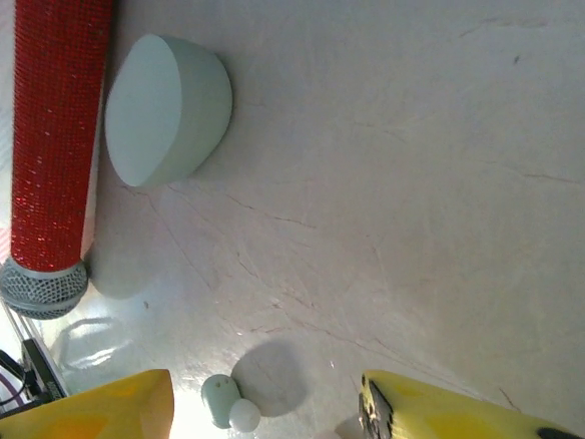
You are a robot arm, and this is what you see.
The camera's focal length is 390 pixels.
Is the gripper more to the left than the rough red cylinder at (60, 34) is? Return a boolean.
false
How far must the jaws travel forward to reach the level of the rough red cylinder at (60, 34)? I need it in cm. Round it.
About 12 cm, forward only.
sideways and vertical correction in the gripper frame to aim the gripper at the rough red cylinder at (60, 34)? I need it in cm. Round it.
Go 9 cm left and 8 cm up.
